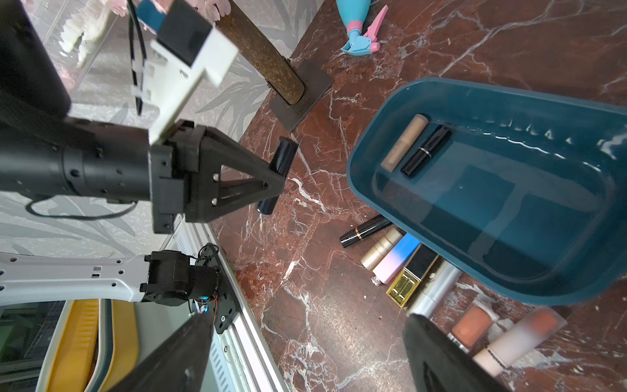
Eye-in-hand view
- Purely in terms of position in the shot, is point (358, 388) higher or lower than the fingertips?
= lower
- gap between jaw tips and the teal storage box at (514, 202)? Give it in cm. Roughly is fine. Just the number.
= 27
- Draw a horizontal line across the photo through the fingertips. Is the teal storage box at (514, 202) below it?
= no
